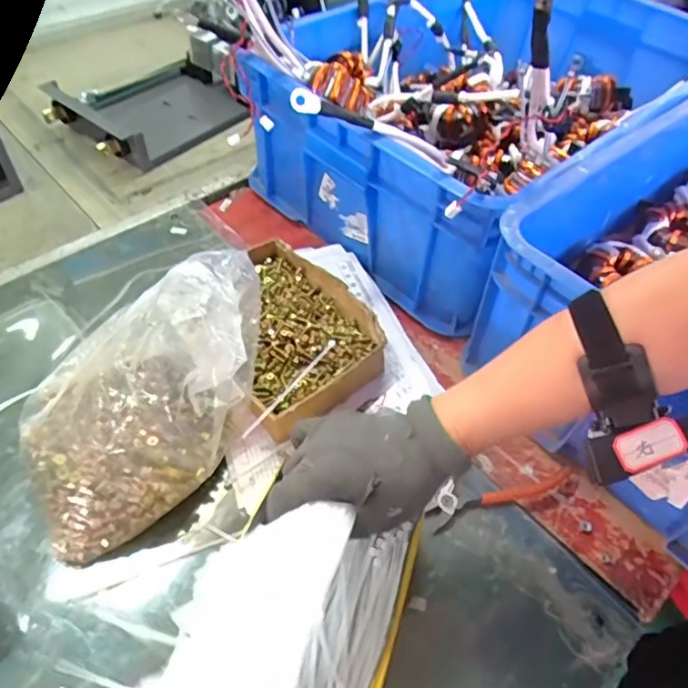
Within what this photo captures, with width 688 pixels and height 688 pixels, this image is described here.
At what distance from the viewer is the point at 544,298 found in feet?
1.52

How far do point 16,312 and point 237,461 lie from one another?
328mm

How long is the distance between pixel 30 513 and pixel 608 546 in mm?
523

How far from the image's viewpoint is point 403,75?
2.861 feet

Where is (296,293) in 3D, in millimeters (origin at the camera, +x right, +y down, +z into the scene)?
(-54, -57, 617)

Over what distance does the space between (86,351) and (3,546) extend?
0.18 meters

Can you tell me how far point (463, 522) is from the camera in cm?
48.9

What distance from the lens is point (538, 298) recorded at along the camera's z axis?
0.47 m

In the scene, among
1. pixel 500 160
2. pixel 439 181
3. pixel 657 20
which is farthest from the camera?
pixel 657 20

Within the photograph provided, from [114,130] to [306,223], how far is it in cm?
29.3

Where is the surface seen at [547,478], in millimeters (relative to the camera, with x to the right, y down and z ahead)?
(202, 133, 539)

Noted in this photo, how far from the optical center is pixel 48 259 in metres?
0.67

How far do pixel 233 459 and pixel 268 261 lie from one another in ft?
0.80

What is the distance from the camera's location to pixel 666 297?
296 millimetres

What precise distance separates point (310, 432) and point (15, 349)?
0.39 metres

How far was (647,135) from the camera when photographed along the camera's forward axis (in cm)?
61.1

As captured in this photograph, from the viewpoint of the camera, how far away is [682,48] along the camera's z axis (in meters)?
0.87

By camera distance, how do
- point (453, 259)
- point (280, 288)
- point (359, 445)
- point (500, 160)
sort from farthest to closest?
1. point (500, 160)
2. point (280, 288)
3. point (453, 259)
4. point (359, 445)

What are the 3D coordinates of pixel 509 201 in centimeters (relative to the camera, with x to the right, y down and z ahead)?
(14.7, -12.7, 48.5)

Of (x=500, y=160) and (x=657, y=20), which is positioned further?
(x=657, y=20)

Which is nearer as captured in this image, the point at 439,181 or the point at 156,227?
the point at 439,181

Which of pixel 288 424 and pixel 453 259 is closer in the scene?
pixel 288 424

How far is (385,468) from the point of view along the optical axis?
1.147 feet
